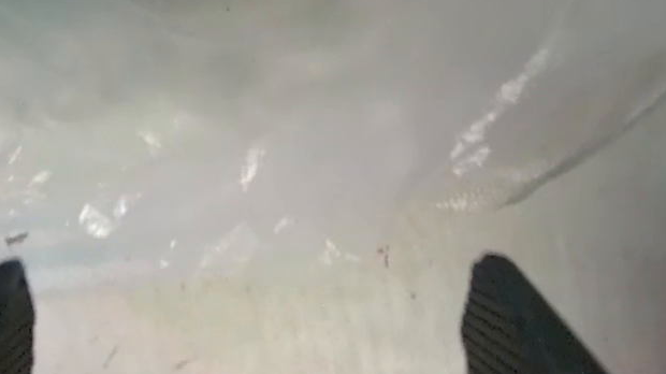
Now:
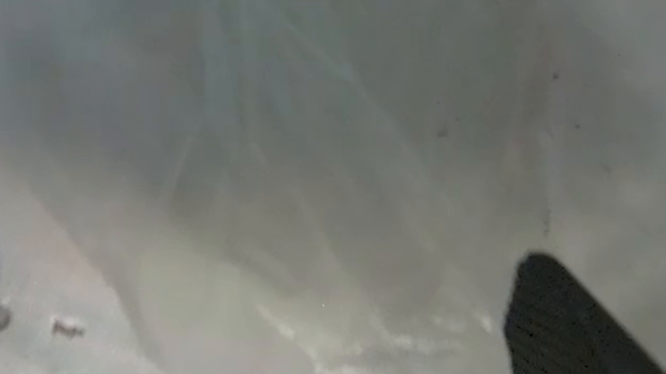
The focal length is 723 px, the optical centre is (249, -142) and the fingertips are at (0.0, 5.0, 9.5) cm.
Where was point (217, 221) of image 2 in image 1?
[68, 106]
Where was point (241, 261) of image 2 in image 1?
[97, 125]
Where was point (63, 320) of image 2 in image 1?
[10, 234]
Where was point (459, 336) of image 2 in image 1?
[280, 80]
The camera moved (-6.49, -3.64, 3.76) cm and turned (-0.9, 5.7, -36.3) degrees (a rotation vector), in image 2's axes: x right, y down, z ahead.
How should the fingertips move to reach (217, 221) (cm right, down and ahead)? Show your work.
Match in image 1: (68, 106)
Lens distortion: small
Without the rotation = (68, 106) rotated by (0.9, -5.7, 36.3) degrees = (-119, -79)
Disparity in x = -119 - 217 = -336 px
Pixels from centre = -119 - 249 = -368 px
Depth = (focal length * move right - pixels from centre * move ahead) / disparity = (723 * (-6.49) - (-368) * 3.76) / (-336) = (-4692.27 - (-1383.68)) / (-336) = -3308.59 / (-336) = 9.8 cm
Right of the camera: about -0.4 cm
Down from the camera: about 4.6 cm
From the fingertips = (right, down, depth) - fingertips = (-0.4, 4.6, 9.8) - (0.0, 5.0, 9.5) = (-0.4, -0.4, 0.3) cm
Between the fingers? yes
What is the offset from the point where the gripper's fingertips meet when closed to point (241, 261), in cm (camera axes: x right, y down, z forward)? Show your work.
Match in image 1: (97, 125)
Lens distortion: small
Without the rotation = (97, 125) rotated by (0.9, -5.7, 36.3) degrees = (-105, -46)
Disparity in x = -105 - 241 = -346 px
Pixels from centre = -105 - 249 = -354 px
Depth = (focal length * move right - pixels from centre * move ahead) / disparity = (723 * (-6.49) - (-354) * 3.76) / (-346) = (-4692.27 - (-1331.04)) / (-346) = -3361.23 / (-346) = 9.7 cm
Right of the camera: about -0.1 cm
Down from the camera: about 5.0 cm
From the fingertips = (right, down, depth) - fingertips = (-0.1, 5.0, 9.7) - (0.0, 5.0, 9.5) = (-0.1, 0.0, 0.2) cm
Between the fingers? yes
